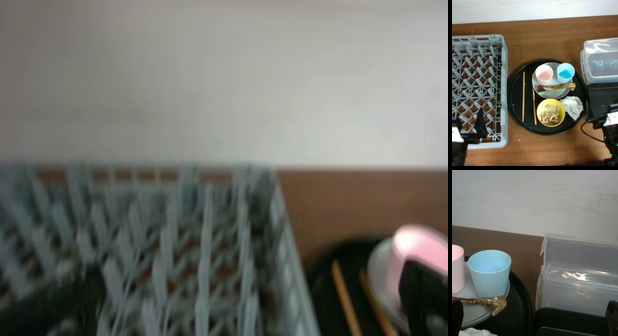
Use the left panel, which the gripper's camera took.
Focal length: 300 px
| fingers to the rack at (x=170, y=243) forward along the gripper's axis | 27 cm |
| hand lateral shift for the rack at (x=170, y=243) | left by 12 cm |
